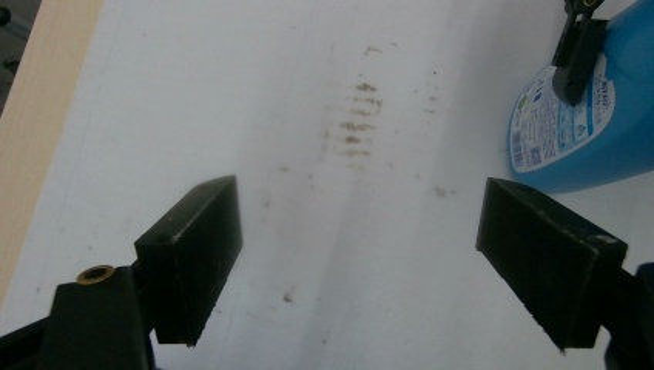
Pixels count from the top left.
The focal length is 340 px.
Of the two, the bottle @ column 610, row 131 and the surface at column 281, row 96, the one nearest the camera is the bottle @ column 610, row 131.
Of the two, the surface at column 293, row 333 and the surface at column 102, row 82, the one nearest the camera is the surface at column 293, row 333.
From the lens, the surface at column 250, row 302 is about two hundred sixty-four millimetres away.
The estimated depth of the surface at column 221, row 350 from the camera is two hundred sixty-two millimetres.
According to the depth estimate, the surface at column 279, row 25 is two hundred ninety-three millimetres from the camera.
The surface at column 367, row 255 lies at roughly two hundred fifty-eight millimetres from the camera.
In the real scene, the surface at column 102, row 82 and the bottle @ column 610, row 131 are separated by three hundred seventy-eight millimetres, point to point.
